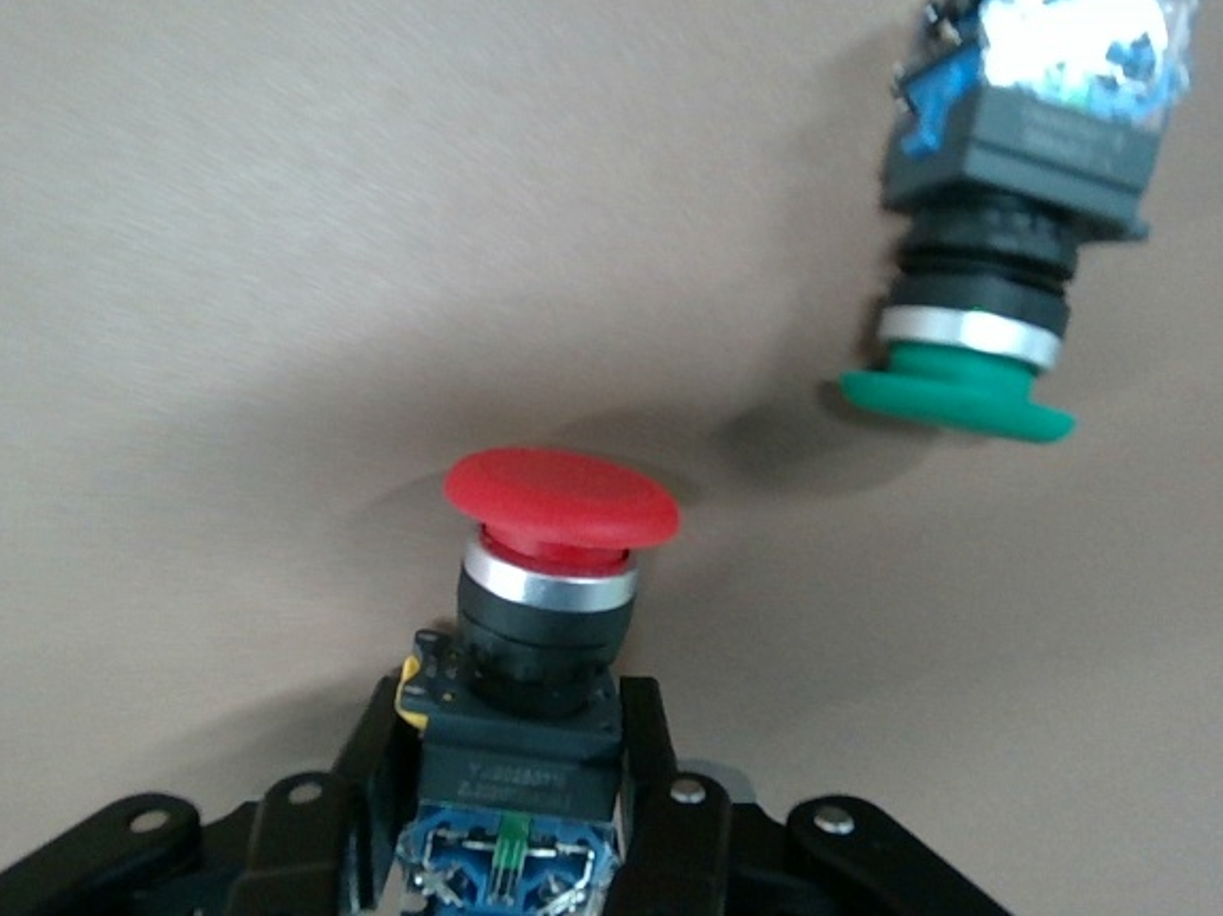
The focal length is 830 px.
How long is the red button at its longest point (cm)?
3.8 cm.
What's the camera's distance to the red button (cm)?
12.9 cm.
